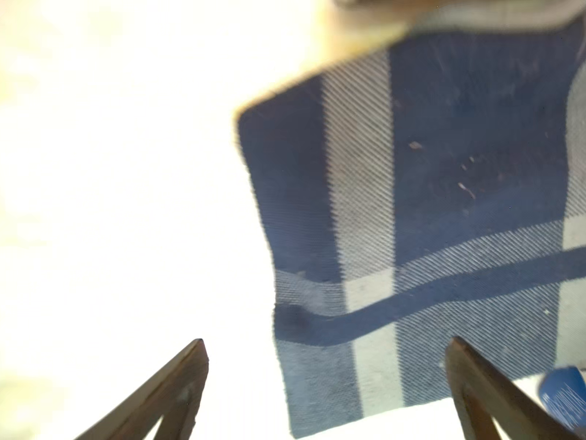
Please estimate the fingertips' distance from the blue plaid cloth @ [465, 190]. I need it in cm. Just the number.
10.7
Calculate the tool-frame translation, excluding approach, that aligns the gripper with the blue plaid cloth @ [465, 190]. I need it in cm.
7.7 right, then 3.9 up
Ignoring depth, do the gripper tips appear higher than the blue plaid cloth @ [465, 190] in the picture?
no
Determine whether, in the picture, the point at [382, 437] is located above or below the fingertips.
below
